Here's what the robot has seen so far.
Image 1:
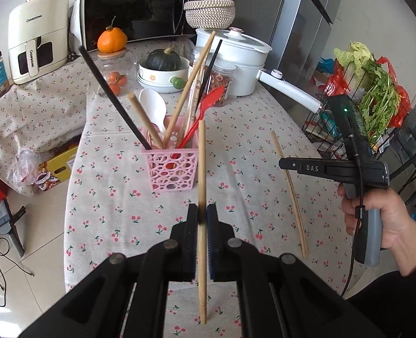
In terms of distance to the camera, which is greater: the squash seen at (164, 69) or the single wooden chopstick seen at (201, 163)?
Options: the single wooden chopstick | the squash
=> the squash
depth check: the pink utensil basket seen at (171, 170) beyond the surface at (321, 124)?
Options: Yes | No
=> No
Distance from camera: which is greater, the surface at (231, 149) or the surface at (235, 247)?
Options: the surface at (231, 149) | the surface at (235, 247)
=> the surface at (231, 149)
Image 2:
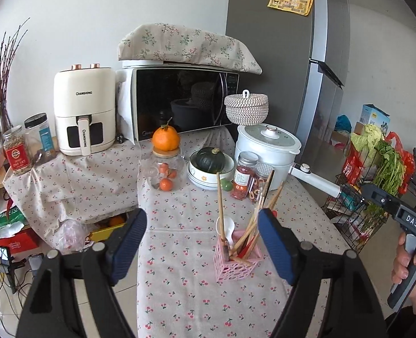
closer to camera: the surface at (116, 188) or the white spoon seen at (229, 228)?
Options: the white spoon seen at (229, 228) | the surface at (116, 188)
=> the white spoon seen at (229, 228)
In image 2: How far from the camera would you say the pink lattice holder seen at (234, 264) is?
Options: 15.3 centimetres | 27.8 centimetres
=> 27.8 centimetres
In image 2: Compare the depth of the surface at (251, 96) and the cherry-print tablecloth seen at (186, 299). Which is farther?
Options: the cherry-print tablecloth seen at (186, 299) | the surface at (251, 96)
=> the surface at (251, 96)
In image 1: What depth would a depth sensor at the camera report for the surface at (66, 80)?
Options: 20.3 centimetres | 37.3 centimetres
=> 37.3 centimetres
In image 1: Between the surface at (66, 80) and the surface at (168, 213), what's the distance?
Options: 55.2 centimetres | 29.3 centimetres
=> 55.2 centimetres
